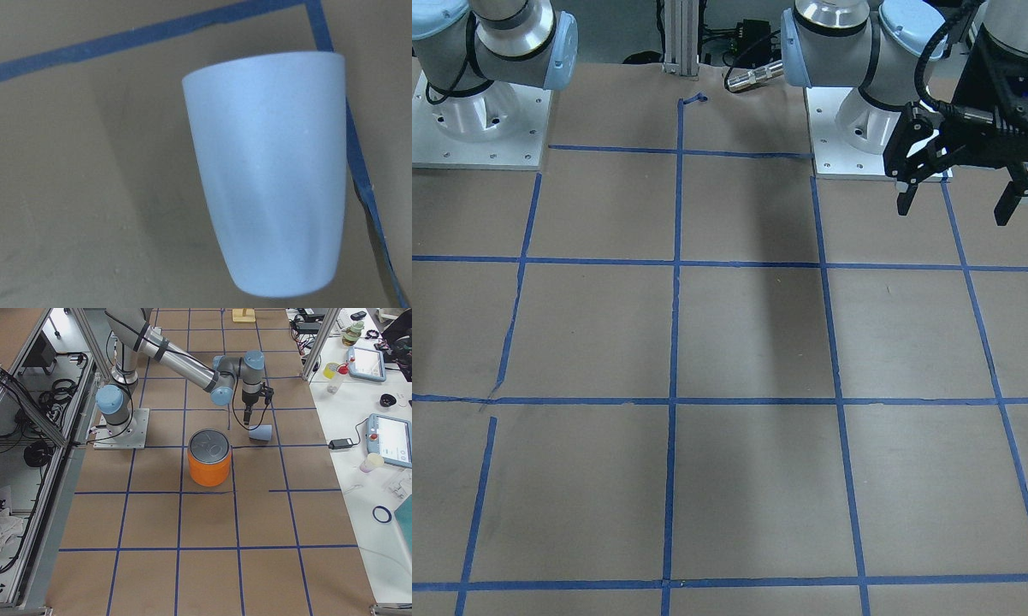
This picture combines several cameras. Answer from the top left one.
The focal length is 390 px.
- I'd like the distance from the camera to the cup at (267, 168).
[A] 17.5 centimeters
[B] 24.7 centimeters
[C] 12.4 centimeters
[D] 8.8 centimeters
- A
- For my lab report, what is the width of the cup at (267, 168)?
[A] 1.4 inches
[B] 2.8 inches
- B
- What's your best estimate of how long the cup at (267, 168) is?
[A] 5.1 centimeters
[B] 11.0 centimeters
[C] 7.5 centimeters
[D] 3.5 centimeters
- B
